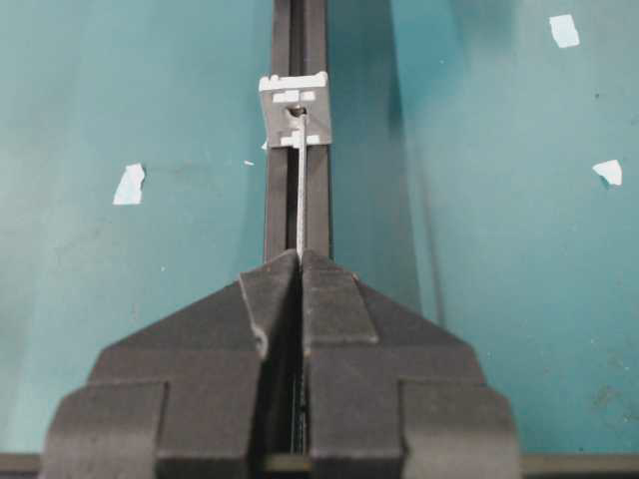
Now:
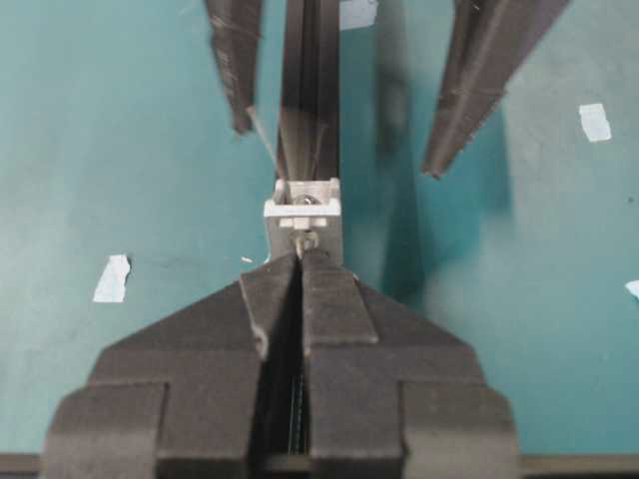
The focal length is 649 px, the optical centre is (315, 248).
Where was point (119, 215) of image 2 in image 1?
[132, 131]
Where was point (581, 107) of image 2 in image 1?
[551, 18]
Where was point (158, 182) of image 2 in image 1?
[166, 101]
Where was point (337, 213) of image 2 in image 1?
[325, 84]
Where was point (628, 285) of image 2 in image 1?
[596, 167]
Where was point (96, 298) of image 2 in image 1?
[116, 201]
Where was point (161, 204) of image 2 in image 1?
[170, 120]
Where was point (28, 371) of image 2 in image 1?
[58, 265]
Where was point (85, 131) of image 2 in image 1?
[97, 62]
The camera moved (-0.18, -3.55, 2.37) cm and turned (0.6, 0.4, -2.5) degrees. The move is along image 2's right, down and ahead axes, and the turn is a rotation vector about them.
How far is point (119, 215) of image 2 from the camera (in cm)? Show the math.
Match in image 1: (132, 131)
Lens distortion: small
Without the rotation = (132, 131) rotated by (-0.6, -0.4, 2.5) degrees = (133, 130)
Disparity in y = 130 - 215 = -85 px
Pixels from centre = 130 - 248 = -118 px
Depth = (focal length * move down - pixels from centre * move ahead) / disparity = (649 * (-3.55) - (-118) * 2.37) / (-85) = (-2303.95 - (-279.66)) / (-85) = -2024.29 / (-85) = 23.8 cm
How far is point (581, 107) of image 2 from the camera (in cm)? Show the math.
Match in image 1: (551, 18)
Lens distortion: small
Without the rotation = (551, 18) rotated by (-0.6, -0.4, 2.5) degrees = (555, 37)
Disparity in y = 37 - 107 = -70 px
Pixels from centre = 37 - 248 = -211 px
Depth = (focal length * move down - pixels from centre * move ahead) / disparity = (649 * (-3.55) - (-211) * 2.37) / (-70) = (-2303.95 - (-500.07)) / (-70) = -1803.88 / (-70) = 25.8 cm
